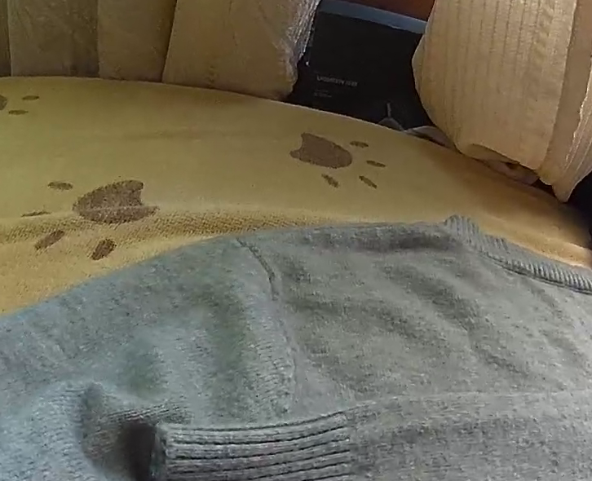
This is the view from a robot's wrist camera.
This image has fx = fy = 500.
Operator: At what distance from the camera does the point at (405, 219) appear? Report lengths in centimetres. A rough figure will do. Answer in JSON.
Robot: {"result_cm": 27}
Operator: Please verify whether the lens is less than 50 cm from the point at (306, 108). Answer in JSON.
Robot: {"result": true}
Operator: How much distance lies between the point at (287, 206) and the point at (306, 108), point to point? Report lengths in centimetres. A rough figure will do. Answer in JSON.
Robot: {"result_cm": 13}
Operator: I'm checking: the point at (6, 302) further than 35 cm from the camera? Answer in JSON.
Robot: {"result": false}
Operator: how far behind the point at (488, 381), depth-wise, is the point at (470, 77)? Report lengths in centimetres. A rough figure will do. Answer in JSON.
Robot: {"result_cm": 11}
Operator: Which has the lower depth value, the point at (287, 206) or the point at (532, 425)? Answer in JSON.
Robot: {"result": "point at (532, 425)"}
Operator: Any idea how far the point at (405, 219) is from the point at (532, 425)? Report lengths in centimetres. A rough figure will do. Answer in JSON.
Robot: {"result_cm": 13}
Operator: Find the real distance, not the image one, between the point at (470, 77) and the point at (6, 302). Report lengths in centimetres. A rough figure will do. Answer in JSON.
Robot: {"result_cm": 28}
